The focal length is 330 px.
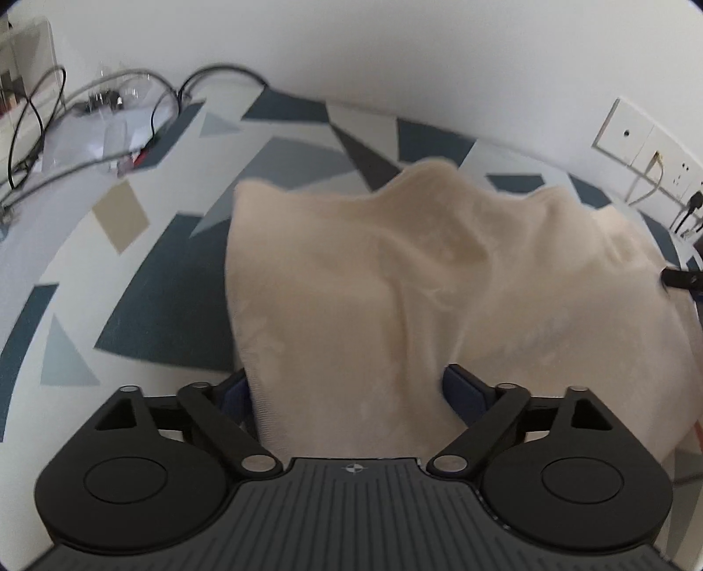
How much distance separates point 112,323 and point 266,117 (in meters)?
0.302

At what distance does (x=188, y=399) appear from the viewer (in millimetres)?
83

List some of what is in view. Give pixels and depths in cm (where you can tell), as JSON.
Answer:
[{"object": "cream fleece garment", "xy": [396, 286]}, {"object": "patterned table cover", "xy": [145, 286], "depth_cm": 21.1}]

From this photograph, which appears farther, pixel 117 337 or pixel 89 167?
pixel 89 167

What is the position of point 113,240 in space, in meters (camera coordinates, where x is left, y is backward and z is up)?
(0.207, -0.226, 0.045)

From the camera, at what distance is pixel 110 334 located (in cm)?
18.4

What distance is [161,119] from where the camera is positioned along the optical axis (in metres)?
0.348

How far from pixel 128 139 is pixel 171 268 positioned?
0.805 feet

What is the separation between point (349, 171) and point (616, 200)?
18.16 inches

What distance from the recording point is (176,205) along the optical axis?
261mm

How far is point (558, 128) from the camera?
36.5cm

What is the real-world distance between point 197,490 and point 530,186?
1.421ft

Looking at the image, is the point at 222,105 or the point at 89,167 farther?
the point at 222,105

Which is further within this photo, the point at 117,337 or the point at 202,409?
the point at 117,337

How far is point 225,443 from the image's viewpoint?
0.222ft

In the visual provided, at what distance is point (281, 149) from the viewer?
1.055ft

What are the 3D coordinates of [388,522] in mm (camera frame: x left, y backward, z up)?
(-6, -47, -40)

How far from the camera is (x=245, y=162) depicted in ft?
0.996
